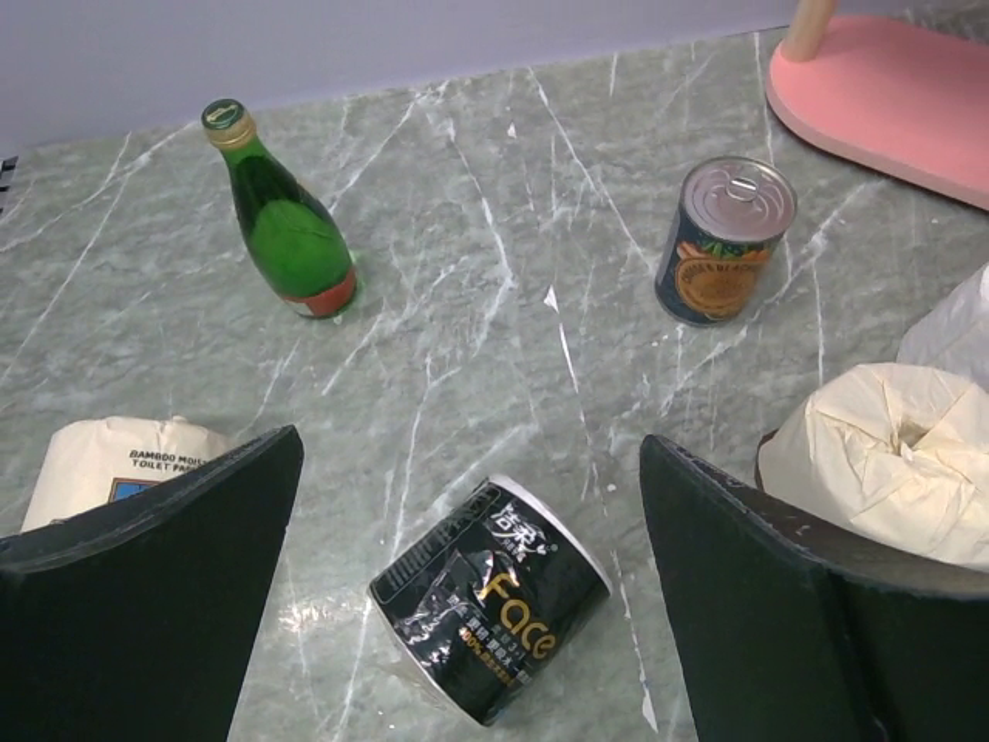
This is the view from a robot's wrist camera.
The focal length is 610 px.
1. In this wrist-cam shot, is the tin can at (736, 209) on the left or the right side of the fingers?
right
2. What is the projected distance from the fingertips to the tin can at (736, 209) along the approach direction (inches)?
10.0 in
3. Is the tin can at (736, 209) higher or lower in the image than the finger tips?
higher
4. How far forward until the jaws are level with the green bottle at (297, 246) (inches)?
10.2 in
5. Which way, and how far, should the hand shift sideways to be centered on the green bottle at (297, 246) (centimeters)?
left 13.5 cm
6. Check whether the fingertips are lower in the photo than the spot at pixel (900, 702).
no
